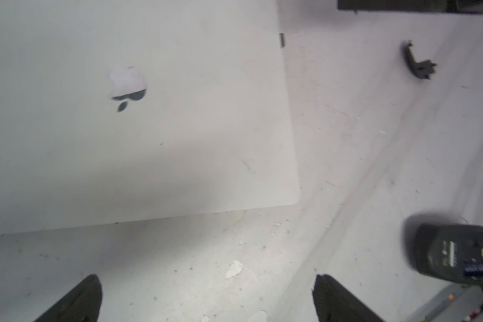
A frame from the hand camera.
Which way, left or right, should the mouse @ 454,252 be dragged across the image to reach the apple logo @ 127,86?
left
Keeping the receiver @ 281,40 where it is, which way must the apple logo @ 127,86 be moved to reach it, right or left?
right
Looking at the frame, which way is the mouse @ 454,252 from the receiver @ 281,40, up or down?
down
